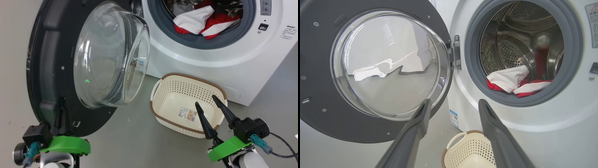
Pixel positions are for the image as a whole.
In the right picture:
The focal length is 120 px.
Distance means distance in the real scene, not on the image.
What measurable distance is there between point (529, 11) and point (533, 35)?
0.11 m

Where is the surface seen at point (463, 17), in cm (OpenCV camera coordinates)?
(5.3, -23.3, 43.3)

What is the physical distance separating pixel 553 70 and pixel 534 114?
0.34 metres

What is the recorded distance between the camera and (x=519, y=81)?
43.9 cm

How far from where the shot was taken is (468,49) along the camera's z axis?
46.3 centimetres

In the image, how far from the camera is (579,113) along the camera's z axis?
0.834ft

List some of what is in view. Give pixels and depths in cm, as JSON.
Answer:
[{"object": "metal hinge", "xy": [455, 51], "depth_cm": 50.2}]

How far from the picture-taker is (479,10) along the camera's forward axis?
37.9 centimetres

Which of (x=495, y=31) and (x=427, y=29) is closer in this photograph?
(x=427, y=29)

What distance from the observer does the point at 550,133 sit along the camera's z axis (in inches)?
12.12

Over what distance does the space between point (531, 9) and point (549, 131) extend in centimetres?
52.5

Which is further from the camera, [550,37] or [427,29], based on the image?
[550,37]

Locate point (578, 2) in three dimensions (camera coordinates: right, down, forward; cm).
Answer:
(24.6, -15.6, 21.5)

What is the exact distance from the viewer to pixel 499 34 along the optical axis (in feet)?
2.33

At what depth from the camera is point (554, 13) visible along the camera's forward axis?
0.812 ft

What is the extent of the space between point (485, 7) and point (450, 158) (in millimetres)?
548

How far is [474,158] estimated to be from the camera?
0.54 m

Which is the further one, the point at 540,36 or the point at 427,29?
the point at 540,36
